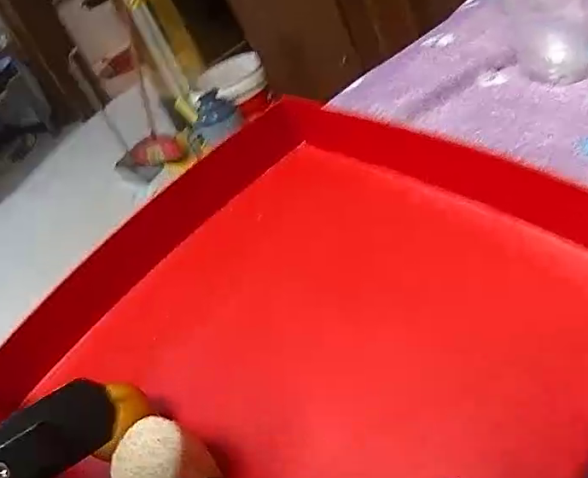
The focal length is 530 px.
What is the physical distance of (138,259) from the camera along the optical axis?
0.891 feet

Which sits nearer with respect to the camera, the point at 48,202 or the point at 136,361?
the point at 136,361

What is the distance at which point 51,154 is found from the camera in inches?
126.04

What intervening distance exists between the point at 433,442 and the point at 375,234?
10.7 centimetres

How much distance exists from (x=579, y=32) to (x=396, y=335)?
9.79 inches

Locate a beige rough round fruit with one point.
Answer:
(146, 465)

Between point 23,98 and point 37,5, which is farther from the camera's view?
point 23,98

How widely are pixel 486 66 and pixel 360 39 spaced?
3.839ft

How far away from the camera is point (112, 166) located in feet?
8.262

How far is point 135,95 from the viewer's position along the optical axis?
3243mm

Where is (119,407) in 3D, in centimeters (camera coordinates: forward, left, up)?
(18.5, 6.7, -6.1)

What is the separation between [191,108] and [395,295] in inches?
78.70

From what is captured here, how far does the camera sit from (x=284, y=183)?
0.294 meters

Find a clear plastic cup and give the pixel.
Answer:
[548,14]

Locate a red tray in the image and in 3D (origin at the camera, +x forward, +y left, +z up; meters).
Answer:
(474, 166), at (0.221, -0.078, 0.034)

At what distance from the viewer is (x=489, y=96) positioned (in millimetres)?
322

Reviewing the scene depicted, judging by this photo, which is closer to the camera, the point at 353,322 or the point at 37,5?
the point at 353,322

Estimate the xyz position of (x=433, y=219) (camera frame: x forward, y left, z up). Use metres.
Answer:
(0.236, -0.064, 0.010)

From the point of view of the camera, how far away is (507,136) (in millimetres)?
283

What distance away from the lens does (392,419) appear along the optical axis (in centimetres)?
17.2
